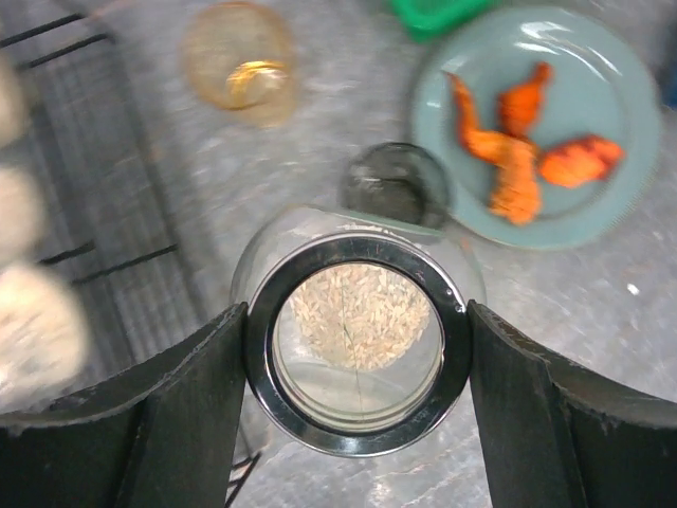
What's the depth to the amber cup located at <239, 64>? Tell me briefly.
The camera is separated from the amber cup located at <239, 64> by 17 in.
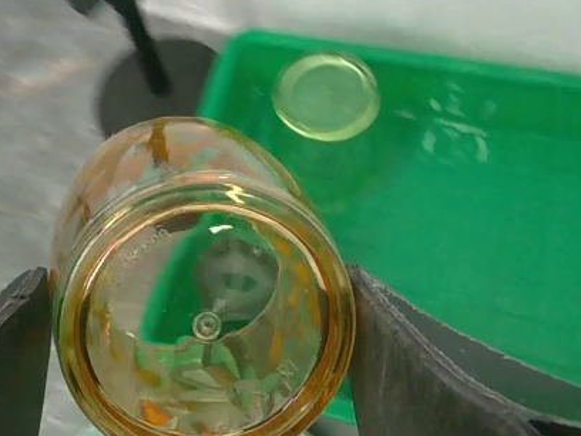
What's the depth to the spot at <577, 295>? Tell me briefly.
The camera is separated from the spot at <577, 295> by 17 in.
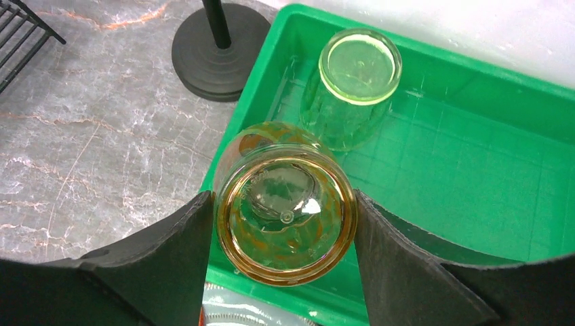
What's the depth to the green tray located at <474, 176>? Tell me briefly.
The camera is separated from the green tray located at <474, 176> by 11 in.
